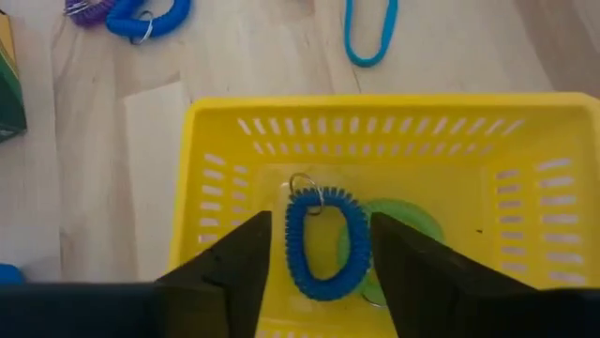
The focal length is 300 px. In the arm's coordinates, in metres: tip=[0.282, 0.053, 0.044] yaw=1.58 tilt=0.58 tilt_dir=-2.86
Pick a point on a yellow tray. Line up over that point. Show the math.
Yellow tray: at (486, 158)
Spot straight below the gripper: (335, 225)
Error right in the image ≈ 0.074 m
Error up in the image ≈ 0.032 m
Image right, in the arm's axes = (cos(yaw), sin(yaw)) = (cos(1.58), sin(1.58)) = (-0.009, 1.000)
Image up, in the arm's axes = (-sin(yaw), cos(yaw)) = (-1.000, -0.009)
Move = error right × image right + error up × image up = 0.074 × (-0.009, 1.000) + 0.032 × (-1.000, -0.009) = (-0.033, 0.074) m
New position = tip + move = (0.282, 0.053) + (-0.033, 0.074) = (0.249, 0.127) m
Length of the move = √((-0.033)² + 0.074²) = 0.081 m
Already lined up (within 0.02 m)? 0.081 ≥ 0.02, so no
